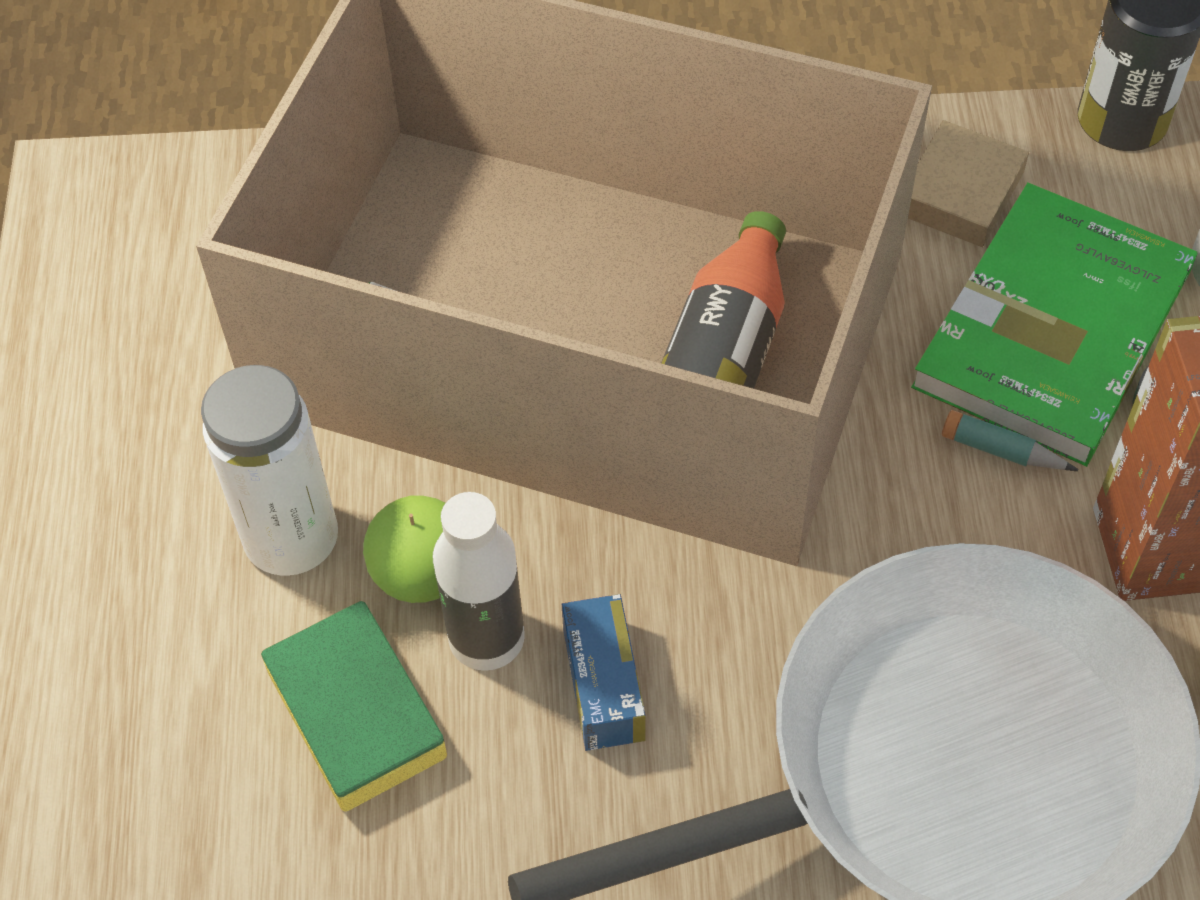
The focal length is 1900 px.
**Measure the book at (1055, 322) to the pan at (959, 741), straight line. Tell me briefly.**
Roughly 306 mm.

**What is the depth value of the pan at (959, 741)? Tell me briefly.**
Somewhere near 1123 mm.

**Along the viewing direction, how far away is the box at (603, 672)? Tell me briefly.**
Looks like 1115 mm.

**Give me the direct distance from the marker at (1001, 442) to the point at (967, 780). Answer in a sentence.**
My estimate is 230 mm.

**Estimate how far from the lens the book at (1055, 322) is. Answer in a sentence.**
The book at (1055, 322) sits about 1263 mm away.

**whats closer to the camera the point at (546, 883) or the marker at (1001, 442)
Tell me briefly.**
the point at (546, 883)

